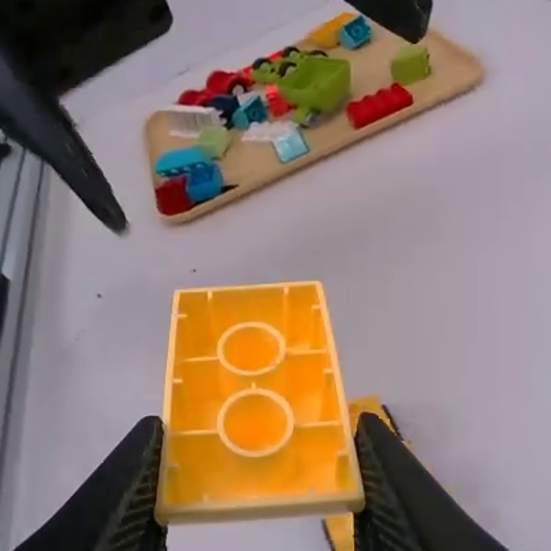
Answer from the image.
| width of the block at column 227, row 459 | 3.1 cm |
